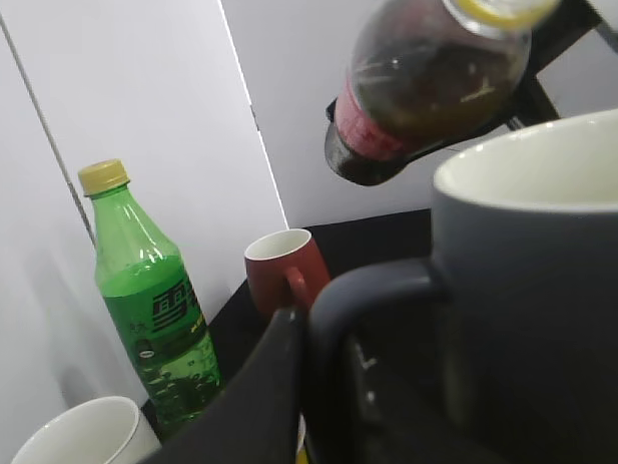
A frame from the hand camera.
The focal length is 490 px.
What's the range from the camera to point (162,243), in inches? 13.4in
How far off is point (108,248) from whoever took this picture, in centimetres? 32.2cm
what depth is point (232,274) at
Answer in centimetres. 62.1cm
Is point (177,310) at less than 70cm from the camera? Yes
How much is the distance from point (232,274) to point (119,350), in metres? 0.195m
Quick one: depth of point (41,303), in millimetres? 385mm
